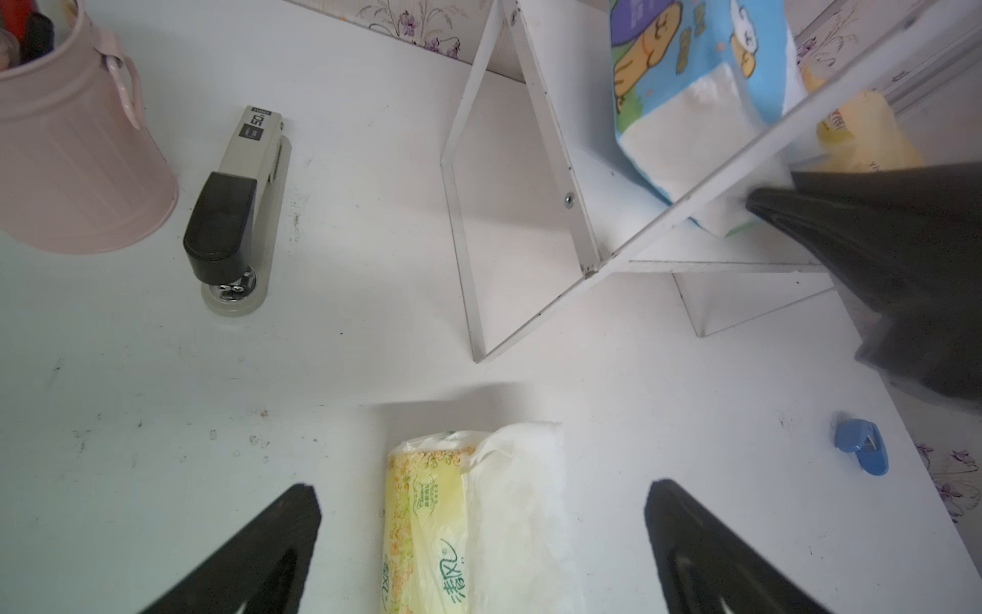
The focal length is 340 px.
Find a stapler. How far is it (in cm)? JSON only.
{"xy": [230, 235], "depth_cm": 20.2}
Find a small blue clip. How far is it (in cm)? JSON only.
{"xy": [857, 433], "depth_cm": 41.6}
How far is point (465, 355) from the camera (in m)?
0.288
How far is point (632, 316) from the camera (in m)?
0.377
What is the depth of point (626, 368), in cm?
34.6
